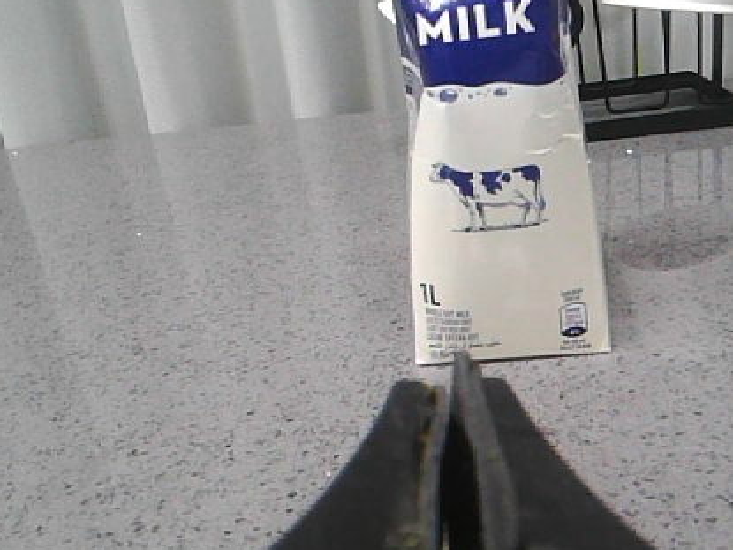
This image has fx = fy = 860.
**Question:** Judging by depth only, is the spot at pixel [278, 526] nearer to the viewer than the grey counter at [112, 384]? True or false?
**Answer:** true

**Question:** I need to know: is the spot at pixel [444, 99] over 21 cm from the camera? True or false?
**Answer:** true

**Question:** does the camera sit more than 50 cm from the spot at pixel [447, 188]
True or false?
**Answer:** false

